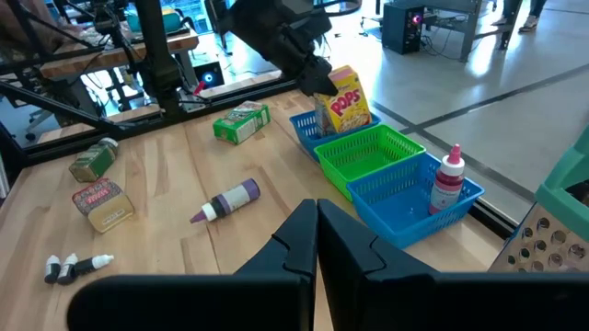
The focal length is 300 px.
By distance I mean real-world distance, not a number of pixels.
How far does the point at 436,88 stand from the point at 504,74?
661 millimetres

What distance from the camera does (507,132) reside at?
1993mm

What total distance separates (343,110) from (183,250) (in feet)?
1.152

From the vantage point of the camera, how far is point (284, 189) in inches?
20.82

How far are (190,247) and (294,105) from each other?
47.3cm

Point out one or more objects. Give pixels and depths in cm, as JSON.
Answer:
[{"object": "red cap", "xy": [455, 154], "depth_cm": 37.6}]

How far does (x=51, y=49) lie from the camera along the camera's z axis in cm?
156.9

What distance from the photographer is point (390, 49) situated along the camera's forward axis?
3.511 metres

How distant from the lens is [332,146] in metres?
0.534

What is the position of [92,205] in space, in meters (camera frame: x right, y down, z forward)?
(-0.326, 0.067, 0.484)

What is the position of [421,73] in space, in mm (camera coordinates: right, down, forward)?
(1262, -896, 2918)

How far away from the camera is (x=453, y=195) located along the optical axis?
1.310 feet

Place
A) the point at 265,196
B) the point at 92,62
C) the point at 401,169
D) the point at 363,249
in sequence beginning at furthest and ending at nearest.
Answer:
1. the point at 92,62
2. the point at 265,196
3. the point at 401,169
4. the point at 363,249

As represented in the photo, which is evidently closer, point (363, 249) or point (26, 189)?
point (363, 249)

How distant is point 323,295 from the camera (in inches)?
14.34

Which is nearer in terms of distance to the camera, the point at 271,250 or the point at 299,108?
the point at 271,250

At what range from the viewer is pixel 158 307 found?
0.116ft

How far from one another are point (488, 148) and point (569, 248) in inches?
77.88
